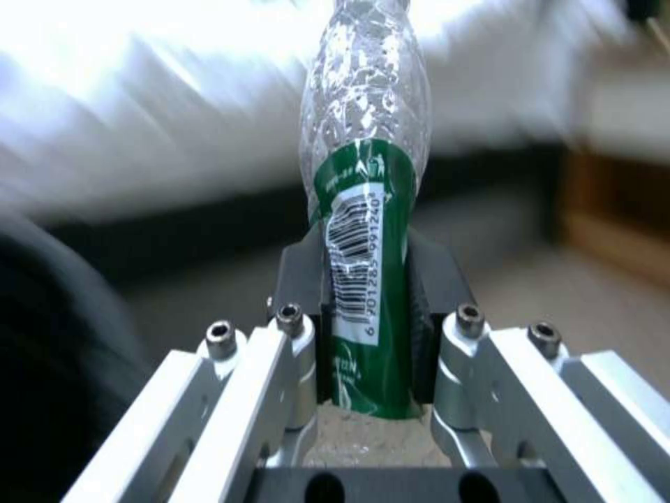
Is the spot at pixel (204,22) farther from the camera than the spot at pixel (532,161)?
no
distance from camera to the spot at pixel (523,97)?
75.7 cm
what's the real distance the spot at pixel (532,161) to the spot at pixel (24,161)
95.2 cm
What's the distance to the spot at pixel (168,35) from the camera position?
44.9 cm
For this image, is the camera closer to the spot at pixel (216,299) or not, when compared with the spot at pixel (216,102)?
no
